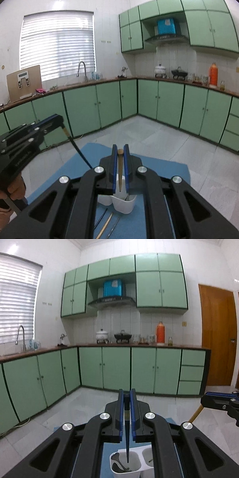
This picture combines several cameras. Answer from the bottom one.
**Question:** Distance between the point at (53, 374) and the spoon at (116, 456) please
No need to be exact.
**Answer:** 1.6 m.

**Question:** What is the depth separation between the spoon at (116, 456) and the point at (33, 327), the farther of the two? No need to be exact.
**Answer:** 1.4 m.

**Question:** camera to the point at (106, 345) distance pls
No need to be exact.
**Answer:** 1.9 m.

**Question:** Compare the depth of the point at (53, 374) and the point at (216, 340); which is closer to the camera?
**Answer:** The point at (53, 374).

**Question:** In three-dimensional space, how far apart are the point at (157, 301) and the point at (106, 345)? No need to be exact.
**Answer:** 1.0 m.

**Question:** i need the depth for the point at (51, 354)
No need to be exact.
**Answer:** 1.5 m.

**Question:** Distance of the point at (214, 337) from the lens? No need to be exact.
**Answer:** 1.8 m.

